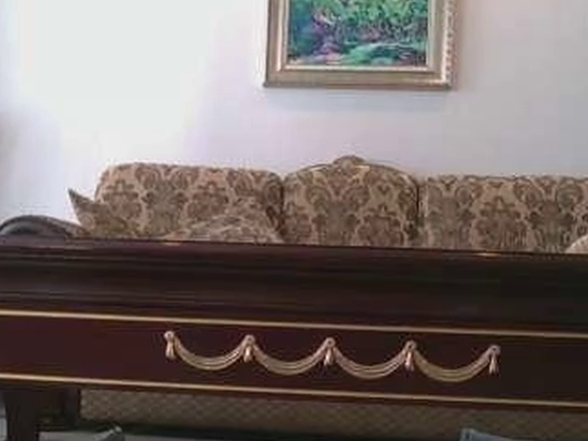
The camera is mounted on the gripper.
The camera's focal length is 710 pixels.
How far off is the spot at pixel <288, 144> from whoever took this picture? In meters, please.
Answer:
3.13 m or so.
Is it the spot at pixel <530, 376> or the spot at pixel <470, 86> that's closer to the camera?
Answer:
That's the spot at pixel <530, 376>.
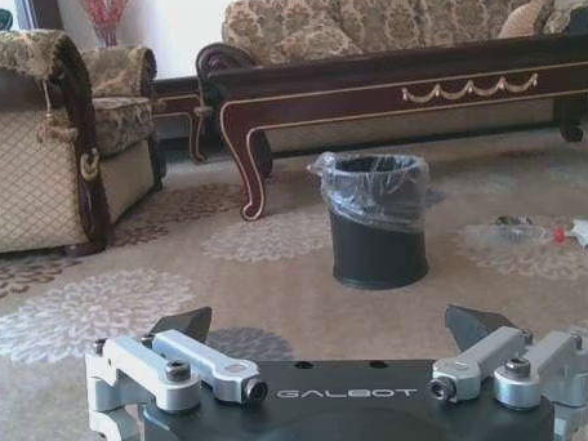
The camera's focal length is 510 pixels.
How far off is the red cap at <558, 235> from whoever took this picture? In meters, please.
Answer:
1.21 m or so.
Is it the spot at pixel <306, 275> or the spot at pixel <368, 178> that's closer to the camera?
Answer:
That's the spot at pixel <368, 178>.
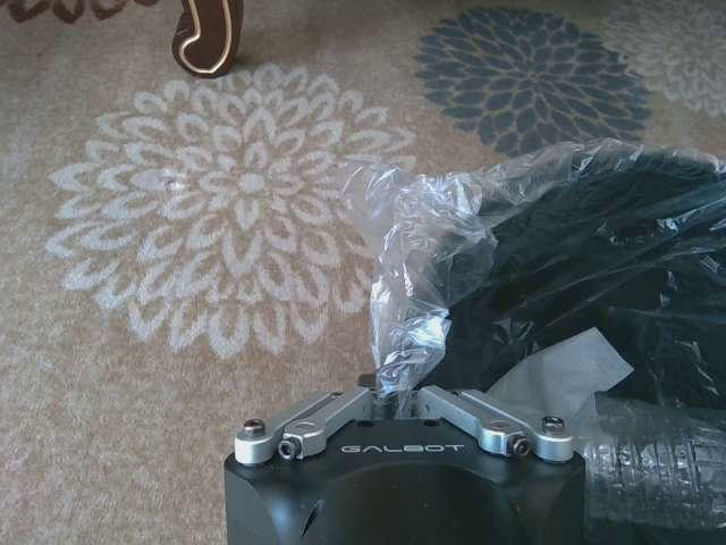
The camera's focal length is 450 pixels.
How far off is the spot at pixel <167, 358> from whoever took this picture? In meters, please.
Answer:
0.44 m or so.
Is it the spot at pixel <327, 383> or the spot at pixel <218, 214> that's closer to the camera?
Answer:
That's the spot at pixel <327, 383>.
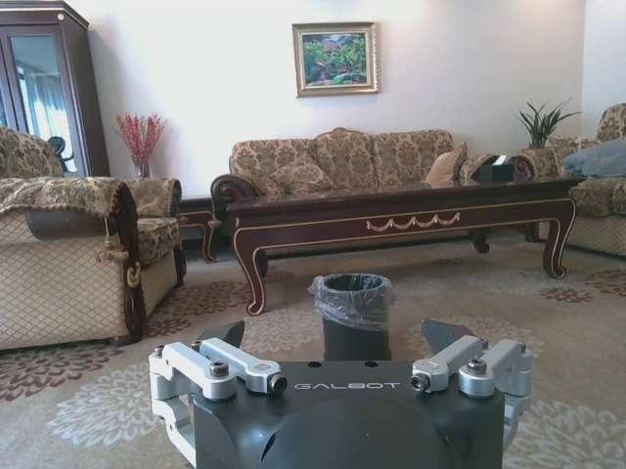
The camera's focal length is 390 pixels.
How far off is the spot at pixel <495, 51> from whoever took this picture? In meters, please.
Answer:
3.81 m or so.
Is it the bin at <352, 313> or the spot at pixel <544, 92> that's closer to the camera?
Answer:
That's the bin at <352, 313>.
